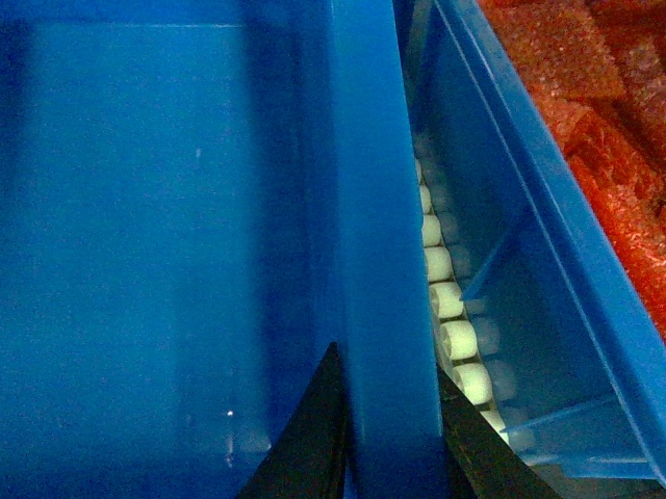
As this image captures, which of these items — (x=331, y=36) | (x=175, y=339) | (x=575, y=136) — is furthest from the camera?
(x=575, y=136)

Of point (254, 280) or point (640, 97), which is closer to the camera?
point (254, 280)

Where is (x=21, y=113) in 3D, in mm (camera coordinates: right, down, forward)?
(-197, -90, 257)

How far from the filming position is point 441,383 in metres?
0.081

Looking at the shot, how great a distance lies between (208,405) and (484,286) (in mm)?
202

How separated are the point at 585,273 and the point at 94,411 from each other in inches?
9.49

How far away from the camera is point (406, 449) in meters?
0.068

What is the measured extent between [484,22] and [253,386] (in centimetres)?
25.7

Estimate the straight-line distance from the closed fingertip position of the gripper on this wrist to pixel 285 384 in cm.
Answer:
13.6

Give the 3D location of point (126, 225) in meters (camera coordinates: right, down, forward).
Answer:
(-0.126, -0.020, 0.245)

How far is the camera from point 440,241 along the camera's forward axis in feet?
1.015

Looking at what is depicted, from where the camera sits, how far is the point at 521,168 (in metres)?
0.201

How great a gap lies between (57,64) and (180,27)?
8.2 cm

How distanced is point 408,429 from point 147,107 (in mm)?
271

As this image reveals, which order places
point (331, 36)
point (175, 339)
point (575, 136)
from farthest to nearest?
point (575, 136) > point (175, 339) > point (331, 36)

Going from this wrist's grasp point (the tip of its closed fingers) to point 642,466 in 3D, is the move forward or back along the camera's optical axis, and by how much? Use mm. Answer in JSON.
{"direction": "forward", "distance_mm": 48}

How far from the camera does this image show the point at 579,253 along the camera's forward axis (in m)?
0.168

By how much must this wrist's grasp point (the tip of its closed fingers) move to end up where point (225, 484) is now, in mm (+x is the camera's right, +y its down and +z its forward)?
(-62, 83, 92)

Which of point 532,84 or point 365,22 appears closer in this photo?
point 365,22

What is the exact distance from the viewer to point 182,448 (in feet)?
0.669

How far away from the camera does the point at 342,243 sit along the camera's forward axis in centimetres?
7.7

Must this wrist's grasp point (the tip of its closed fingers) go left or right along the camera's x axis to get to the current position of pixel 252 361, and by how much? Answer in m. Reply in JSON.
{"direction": "left", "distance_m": 0.056}

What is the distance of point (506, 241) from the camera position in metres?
0.232

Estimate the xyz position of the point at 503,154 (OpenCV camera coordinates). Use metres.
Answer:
(0.084, -0.054, 0.215)

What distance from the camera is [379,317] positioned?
74 mm

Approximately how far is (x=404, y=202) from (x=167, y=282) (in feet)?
0.632
